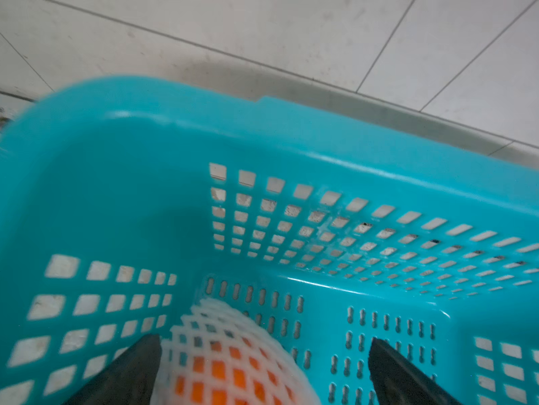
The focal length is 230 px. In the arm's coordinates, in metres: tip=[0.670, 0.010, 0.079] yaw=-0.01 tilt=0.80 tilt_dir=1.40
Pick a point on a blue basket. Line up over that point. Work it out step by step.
Blue basket: at (129, 140)
Going straight down, the gripper lands at: (255, 323)
Offset right in the picture ≈ -0.049 m
Offset up in the picture ≈ 0.060 m
Picture right, in the arm's axes = (cos(yaw), sin(yaw)) = (cos(-0.01), sin(-0.01)) = (1.000, -0.010)
Picture up, in the arm's axes = (-sin(yaw), cos(yaw)) = (0.010, 1.000)
Move = offset right × picture right + offset up × picture up = -0.049 × (1.000, -0.010) + 0.060 × (0.010, 1.000) = (-0.048, 0.060) m
Goal = tip + move = (0.670, 0.010) + (-0.048, 0.060) = (0.622, 0.070) m
Length of the move = √((-0.048)² + 0.060²) = 0.077 m
Lined up before the move (within 0.02 m)? 0.077 ≥ 0.02, so no
